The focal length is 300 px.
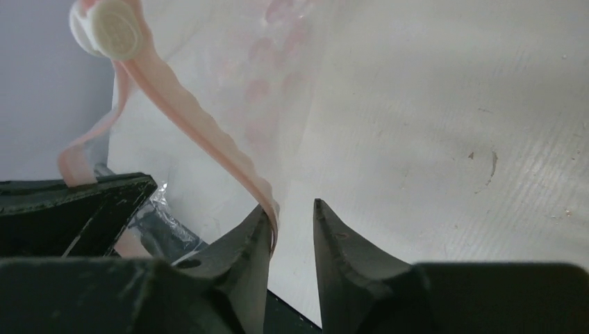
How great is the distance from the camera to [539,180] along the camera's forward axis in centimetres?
21.3

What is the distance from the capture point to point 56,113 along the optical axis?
0.571 m

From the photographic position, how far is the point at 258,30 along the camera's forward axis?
1.126ft

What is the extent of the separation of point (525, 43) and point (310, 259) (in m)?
0.274

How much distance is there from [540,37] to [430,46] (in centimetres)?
7.3

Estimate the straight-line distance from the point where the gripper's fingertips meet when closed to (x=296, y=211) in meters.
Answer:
0.196

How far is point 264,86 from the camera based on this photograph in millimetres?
347

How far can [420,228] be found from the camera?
0.266 m

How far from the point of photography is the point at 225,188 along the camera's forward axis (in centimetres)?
40.8

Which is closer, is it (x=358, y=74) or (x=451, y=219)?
(x=451, y=219)

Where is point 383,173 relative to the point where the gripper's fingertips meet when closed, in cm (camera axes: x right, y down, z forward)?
(8.9, -1.0, 13.2)

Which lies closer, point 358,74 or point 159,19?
point 358,74

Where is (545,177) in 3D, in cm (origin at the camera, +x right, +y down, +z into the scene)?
(18.4, 0.9, 21.1)

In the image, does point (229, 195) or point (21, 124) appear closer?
point (229, 195)

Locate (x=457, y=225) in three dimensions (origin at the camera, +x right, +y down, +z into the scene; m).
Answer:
(0.140, 0.051, 0.248)

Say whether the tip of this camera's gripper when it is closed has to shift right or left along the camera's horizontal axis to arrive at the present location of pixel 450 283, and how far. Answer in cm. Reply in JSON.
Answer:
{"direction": "right", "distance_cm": 1.8}

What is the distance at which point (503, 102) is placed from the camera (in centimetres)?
22.2

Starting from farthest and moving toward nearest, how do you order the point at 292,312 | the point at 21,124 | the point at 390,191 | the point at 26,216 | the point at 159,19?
the point at 21,124, the point at 159,19, the point at 292,312, the point at 390,191, the point at 26,216

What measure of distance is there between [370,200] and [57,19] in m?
0.609

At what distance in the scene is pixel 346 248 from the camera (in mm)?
84

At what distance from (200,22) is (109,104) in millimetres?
356

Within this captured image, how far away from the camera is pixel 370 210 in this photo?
29.2 cm

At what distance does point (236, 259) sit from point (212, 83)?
0.361 m

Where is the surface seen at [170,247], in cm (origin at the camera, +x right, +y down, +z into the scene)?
(-19.6, 13.3, 48.5)

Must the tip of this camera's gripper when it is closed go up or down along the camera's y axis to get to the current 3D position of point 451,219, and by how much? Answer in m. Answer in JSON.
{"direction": "down", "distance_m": 0.028}

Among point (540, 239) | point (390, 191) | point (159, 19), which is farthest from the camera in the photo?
point (159, 19)

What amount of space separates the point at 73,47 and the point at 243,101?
414 millimetres
